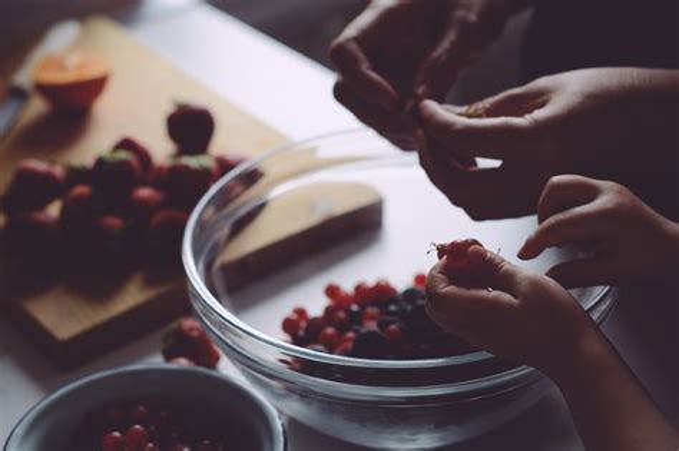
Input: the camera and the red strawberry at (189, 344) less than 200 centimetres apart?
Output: Yes.
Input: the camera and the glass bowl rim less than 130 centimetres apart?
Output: Yes.
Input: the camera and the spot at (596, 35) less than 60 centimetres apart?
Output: No.
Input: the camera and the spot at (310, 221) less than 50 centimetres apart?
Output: No.
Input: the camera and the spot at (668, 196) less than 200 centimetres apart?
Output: Yes.
